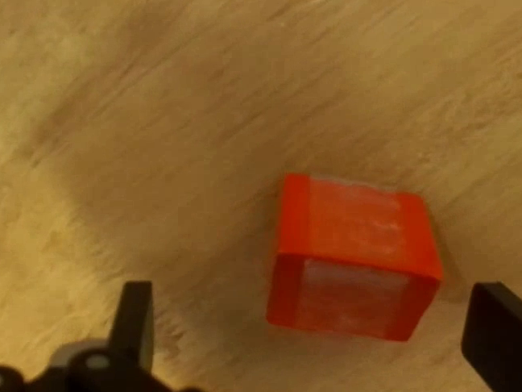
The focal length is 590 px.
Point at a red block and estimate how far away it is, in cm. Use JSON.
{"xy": [356, 249], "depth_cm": 14.4}
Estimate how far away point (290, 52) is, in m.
0.163
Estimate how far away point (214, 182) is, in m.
0.179
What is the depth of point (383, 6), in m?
0.156
